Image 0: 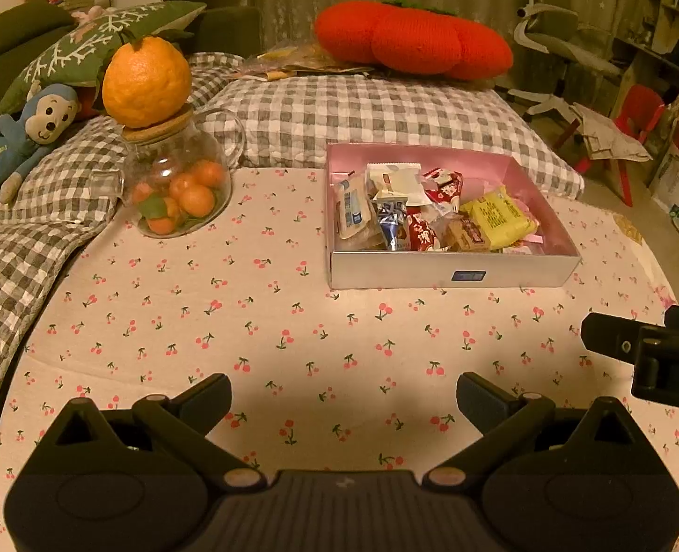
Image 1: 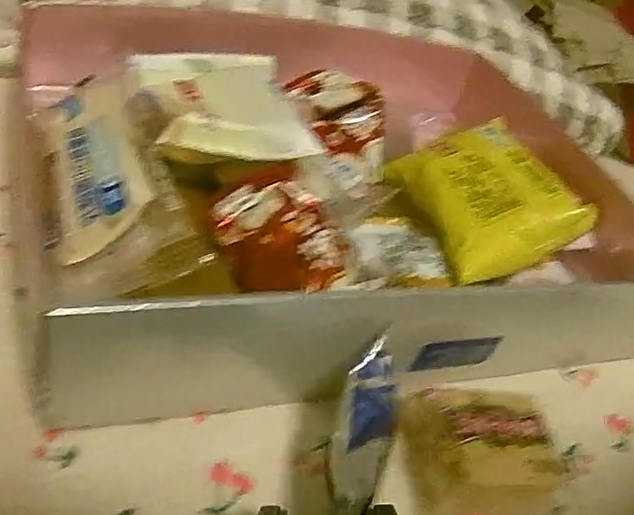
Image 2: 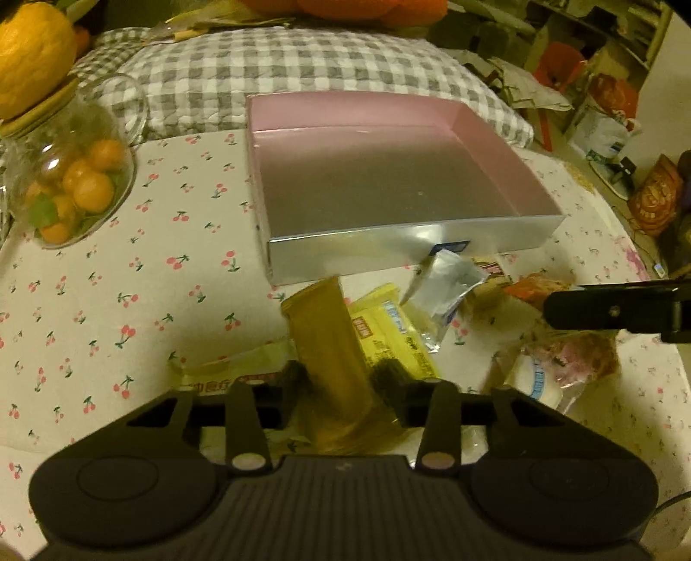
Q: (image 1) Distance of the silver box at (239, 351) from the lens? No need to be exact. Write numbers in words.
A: seventeen centimetres
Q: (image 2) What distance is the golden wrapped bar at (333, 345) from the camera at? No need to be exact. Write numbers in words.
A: sixteen centimetres
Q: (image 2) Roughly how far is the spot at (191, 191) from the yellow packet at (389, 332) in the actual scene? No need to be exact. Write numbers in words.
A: twenty centimetres
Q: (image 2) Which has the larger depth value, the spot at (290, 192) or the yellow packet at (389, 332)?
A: the spot at (290, 192)
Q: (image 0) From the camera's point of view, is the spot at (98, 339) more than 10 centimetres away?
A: yes
